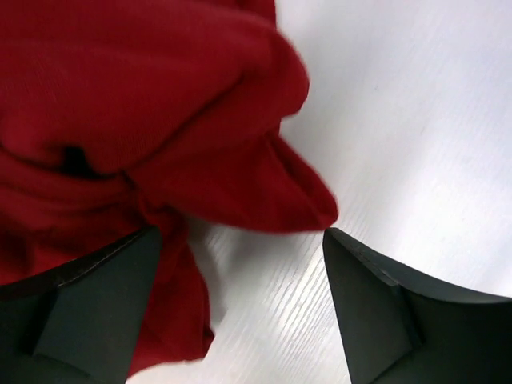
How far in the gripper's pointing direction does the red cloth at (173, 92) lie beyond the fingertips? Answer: Something like 11 mm.
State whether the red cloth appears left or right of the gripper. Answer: That's left.
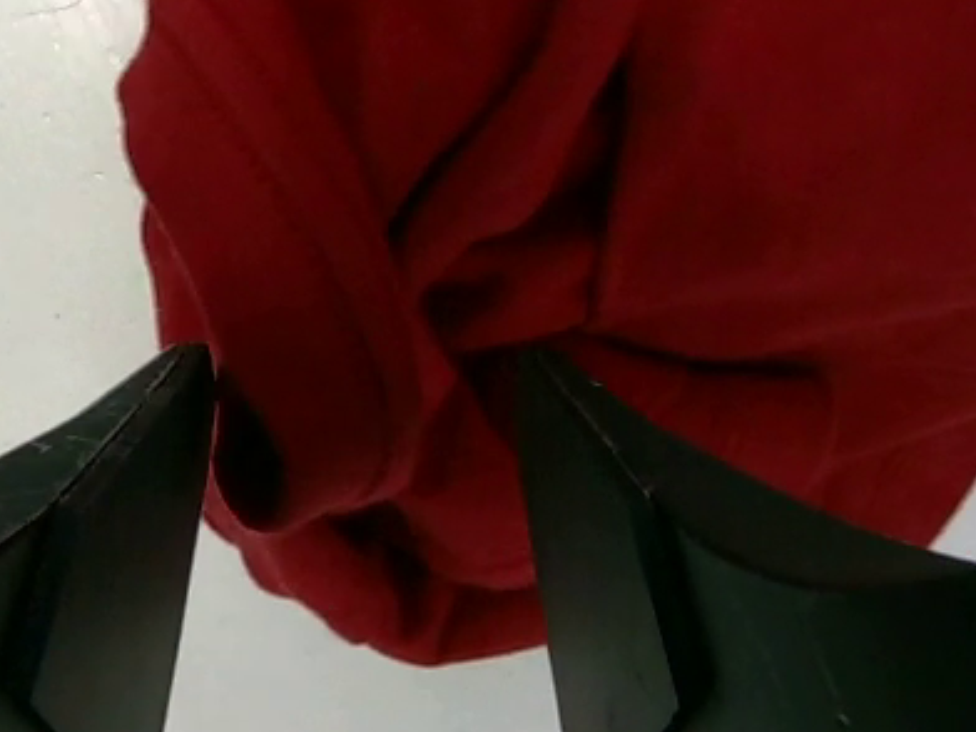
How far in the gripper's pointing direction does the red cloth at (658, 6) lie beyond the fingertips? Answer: Something like 48 mm.
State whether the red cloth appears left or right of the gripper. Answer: That's right.
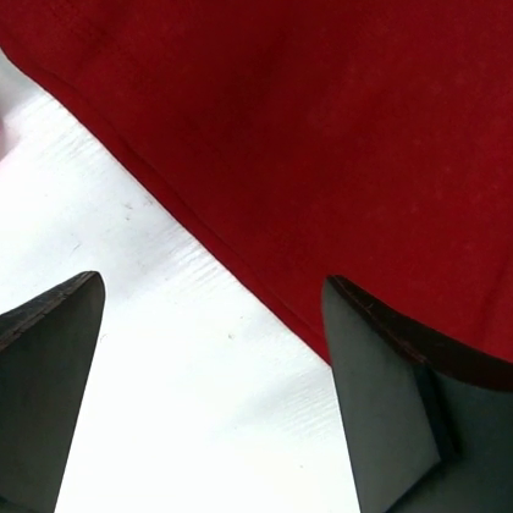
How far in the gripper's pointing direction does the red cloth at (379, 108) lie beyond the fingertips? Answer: Something like 79 mm.
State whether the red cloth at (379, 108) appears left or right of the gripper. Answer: That's right.
